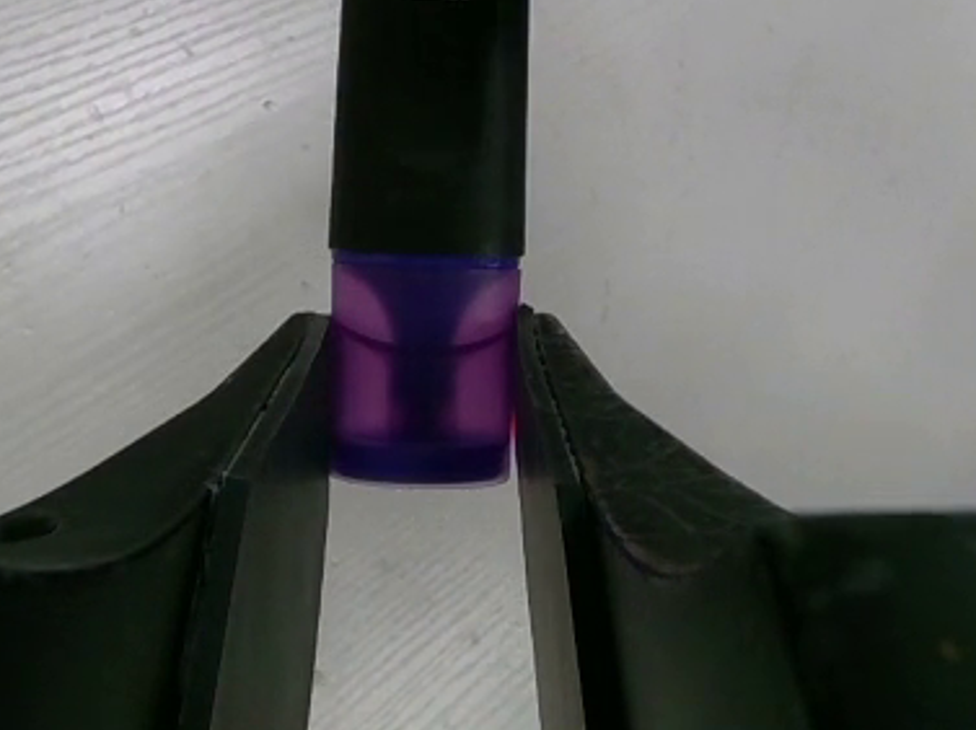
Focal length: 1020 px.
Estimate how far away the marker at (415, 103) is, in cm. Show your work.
Actual size ≈ 2.6 cm
Endpoints: (336, 100), (525, 109)
Size in pixels = sqrt((525 - 336)^2 + (109 - 100)^2) = 189 px
Depth = focal length * actual size / size in pixels = 1020 * 2.6 / 189 = 14.0 cm
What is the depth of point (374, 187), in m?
0.136
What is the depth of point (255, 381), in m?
0.114
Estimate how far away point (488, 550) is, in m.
0.040
